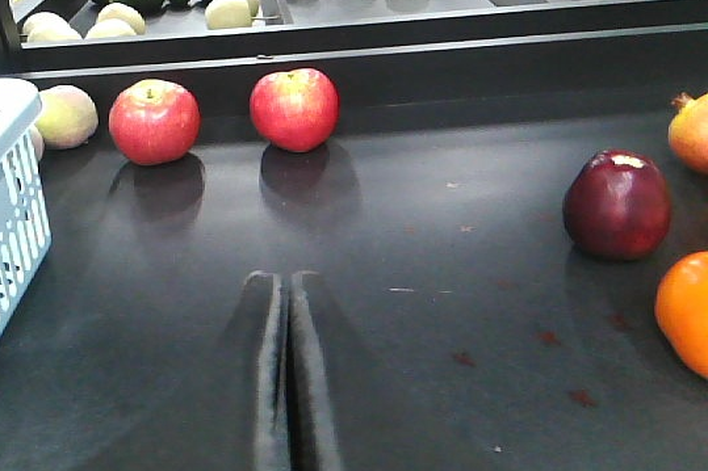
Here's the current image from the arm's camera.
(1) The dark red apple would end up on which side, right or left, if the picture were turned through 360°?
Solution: right
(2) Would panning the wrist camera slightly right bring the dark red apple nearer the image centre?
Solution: yes
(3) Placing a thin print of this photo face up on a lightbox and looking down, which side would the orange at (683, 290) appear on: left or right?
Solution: right
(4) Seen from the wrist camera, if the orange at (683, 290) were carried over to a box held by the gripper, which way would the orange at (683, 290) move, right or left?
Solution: left
